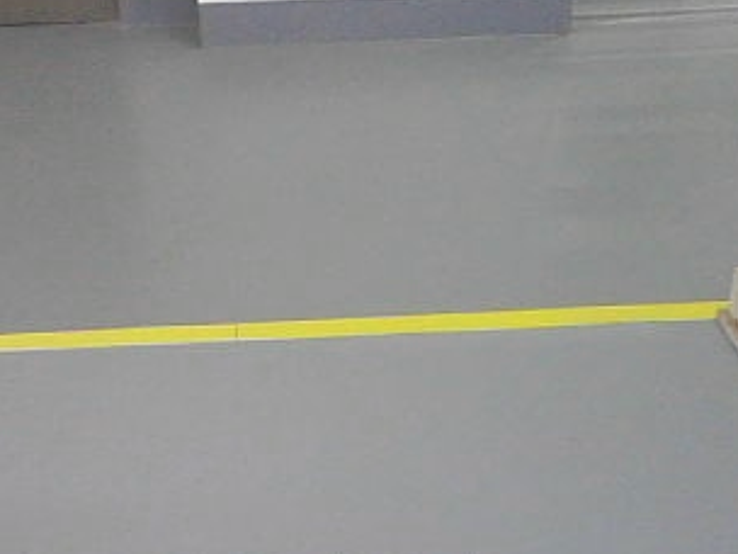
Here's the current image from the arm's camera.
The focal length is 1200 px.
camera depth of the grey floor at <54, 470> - 1.569 meters
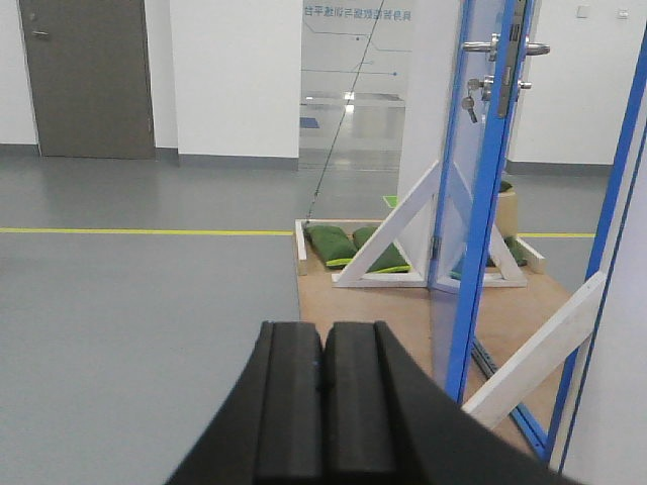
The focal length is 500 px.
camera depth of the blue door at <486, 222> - 1.024 meters
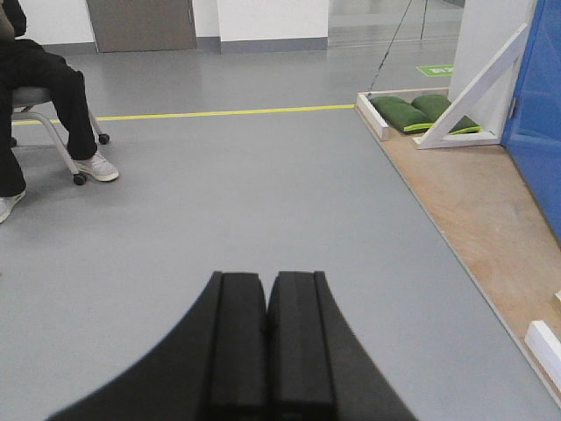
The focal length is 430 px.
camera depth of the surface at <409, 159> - 2.061 meters
